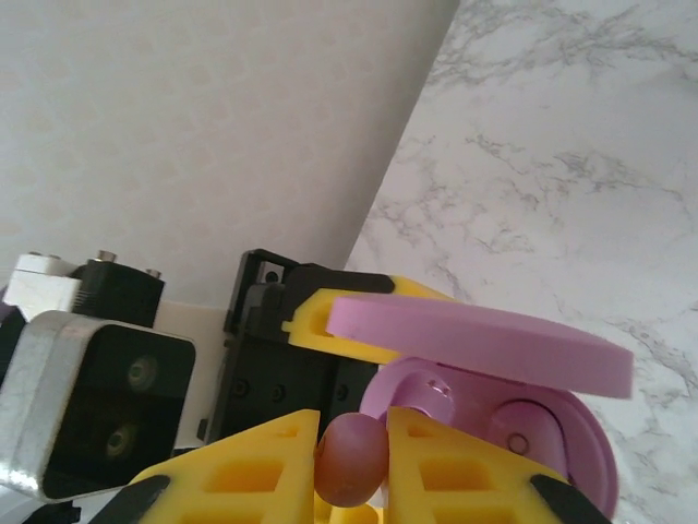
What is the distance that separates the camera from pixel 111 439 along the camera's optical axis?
11.1 centimetres

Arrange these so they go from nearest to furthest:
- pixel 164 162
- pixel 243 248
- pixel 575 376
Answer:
pixel 575 376 < pixel 164 162 < pixel 243 248

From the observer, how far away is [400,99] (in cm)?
73.6

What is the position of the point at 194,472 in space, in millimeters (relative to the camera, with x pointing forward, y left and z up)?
(64, 23, -31)

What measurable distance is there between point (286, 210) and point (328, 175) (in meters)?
0.092

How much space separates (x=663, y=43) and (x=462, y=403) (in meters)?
0.464

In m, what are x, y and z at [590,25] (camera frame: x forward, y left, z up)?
(0.464, -0.263, 0.261)

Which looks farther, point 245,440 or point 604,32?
point 604,32

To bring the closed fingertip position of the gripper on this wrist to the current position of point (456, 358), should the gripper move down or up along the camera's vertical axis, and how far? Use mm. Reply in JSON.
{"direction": "up", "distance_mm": 20}

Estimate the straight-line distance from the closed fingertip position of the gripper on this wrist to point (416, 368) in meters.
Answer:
0.024

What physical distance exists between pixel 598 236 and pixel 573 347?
39.4 cm

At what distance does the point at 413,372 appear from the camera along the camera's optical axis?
10.7cm

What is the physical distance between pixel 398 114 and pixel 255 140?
258 millimetres

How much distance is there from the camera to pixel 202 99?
58.2 centimetres

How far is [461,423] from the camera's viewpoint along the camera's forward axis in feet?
0.327

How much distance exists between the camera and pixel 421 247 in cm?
58.7

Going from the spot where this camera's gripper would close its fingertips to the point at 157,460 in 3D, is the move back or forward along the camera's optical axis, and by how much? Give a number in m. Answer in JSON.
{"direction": "forward", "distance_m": 0.031}

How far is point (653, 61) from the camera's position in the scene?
400 millimetres

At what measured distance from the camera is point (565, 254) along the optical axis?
0.421m

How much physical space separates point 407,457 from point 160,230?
0.615 metres

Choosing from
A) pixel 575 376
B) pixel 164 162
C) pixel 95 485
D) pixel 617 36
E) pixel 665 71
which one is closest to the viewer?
pixel 575 376

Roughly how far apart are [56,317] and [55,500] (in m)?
0.044

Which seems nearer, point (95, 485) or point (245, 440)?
point (245, 440)

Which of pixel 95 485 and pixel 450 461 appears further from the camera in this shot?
pixel 95 485

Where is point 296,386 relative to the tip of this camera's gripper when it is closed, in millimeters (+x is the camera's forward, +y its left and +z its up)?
(72, 21, -11)

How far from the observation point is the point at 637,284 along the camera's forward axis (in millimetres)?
362

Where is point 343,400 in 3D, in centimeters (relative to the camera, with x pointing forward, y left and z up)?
(17.4, 0.2, -5.4)
